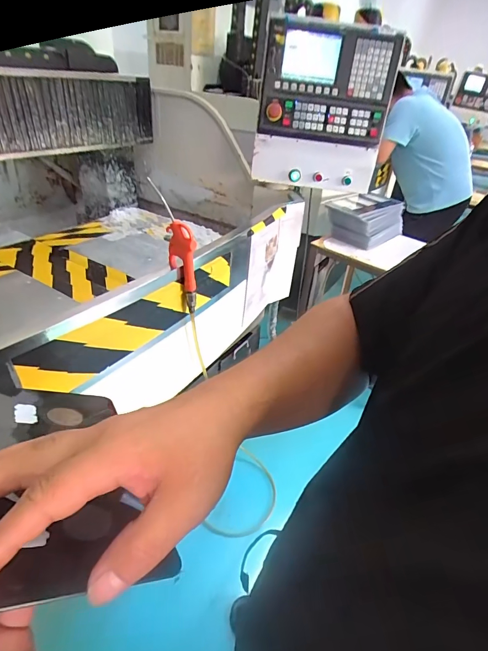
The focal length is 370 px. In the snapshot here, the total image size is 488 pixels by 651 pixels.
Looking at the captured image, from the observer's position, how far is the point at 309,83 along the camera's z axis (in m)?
1.101

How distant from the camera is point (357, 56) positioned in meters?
1.059

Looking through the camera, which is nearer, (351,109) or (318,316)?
(318,316)

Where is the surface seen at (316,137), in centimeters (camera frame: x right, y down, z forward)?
(23.0, -59.4, 117.0)

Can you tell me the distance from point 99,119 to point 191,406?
153.1 centimetres

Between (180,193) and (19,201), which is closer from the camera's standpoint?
(180,193)

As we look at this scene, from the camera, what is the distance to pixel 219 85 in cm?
214.6

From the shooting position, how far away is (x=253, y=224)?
38.96 inches

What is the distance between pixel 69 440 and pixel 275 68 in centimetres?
118.7

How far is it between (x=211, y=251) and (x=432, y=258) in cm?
58.2

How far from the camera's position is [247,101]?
6.512 feet

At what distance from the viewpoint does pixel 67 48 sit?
4.128 ft

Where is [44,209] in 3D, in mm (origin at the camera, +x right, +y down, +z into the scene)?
(-975, -568, 1808)

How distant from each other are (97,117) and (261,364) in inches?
59.16

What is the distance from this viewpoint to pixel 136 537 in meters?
0.184

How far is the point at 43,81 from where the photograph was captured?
46.32 inches

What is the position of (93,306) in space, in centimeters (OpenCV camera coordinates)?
(-24.2, -3.0, 59.2)

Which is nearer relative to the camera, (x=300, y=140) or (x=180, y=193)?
(x=300, y=140)

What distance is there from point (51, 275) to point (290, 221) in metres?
0.704

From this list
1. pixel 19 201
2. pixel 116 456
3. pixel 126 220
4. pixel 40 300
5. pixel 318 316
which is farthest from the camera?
pixel 19 201

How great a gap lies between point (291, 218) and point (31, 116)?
91.1 cm

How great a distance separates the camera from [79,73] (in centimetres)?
130.8

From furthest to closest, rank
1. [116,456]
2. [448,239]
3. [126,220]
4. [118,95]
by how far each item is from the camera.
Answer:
[118,95], [126,220], [448,239], [116,456]
